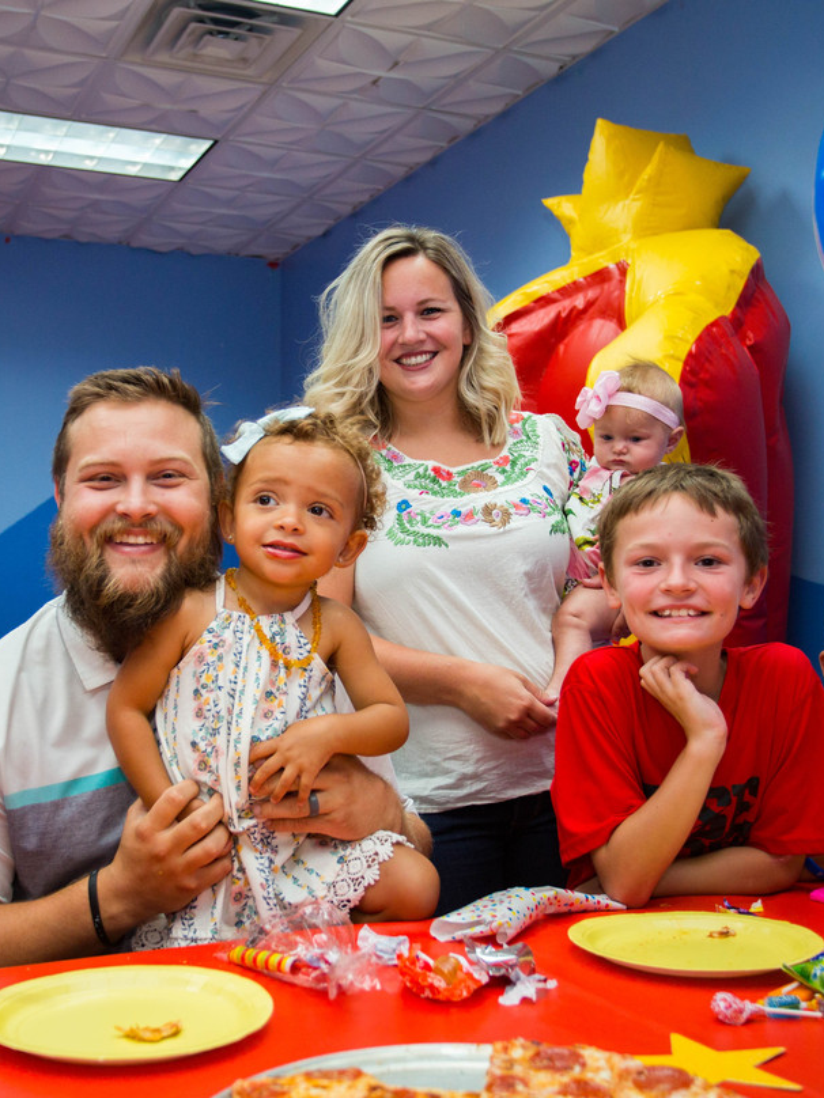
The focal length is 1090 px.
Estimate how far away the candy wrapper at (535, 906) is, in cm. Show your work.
Edges: (440, 941), (604, 894)
Real span ≈ 19.6 cm
Span in the image = √((604 − 440)² + (941 − 894)²) = 171 px
Depth = focal length × real span ÷ span in the image = 1090 × 19.6 ÷ 171 = 124.9 cm
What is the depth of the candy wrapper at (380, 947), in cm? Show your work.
Edges: (357, 936), (409, 949)
Real span ≈ 5.6 cm
Span in the image = √((409 − 357)² + (949 − 936)²) = 54 px
Depth = focal length × real span ÷ span in the image = 1090 × 5.6 ÷ 54 = 113.0 cm
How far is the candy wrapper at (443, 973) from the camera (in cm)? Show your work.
Edges: (397, 965), (484, 984)
Real span ≈ 8.5 cm
Span in the image = √((484 − 397)² + (984 − 965)²) = 89 px
Depth = focal length × real span ÷ span in the image = 1090 × 8.5 ÷ 89 = 104.1 cm
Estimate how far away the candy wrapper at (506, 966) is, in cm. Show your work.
Edges: (472, 940), (516, 1004)
Real span ≈ 7.7 cm
Span in the image = √((516 − 472)² + (1004 − 940)²) = 78 px
Depth = focal length × real span ÷ span in the image = 1090 × 7.7 ÷ 78 = 107.6 cm
